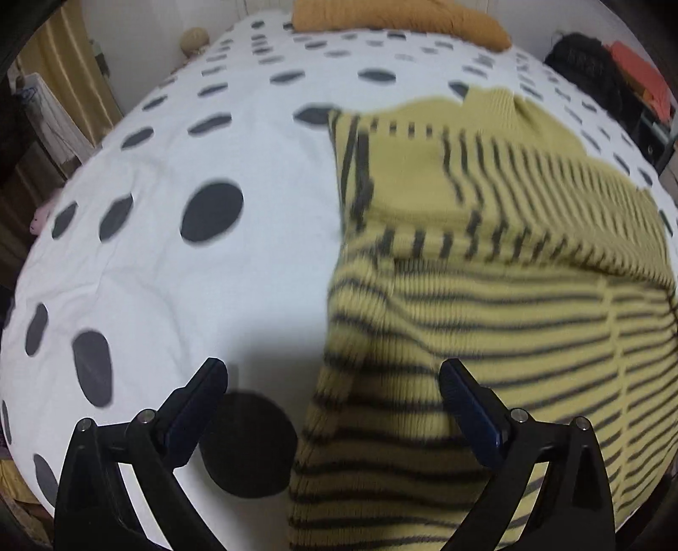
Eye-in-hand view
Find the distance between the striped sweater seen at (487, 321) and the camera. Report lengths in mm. 147
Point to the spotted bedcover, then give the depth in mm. (169, 271), 179 millimeters
